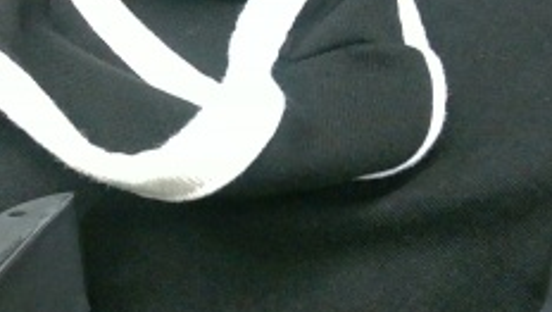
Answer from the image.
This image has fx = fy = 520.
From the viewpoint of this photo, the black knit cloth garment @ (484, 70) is 11.3 centimeters away.
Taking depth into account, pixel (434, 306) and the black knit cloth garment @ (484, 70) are 5.5 centimeters apart.
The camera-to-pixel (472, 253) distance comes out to 9.0 centimeters.
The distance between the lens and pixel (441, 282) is 8.7 centimeters.
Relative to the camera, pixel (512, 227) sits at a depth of 9.2 centimeters.
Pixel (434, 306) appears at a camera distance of 8.5 centimeters.
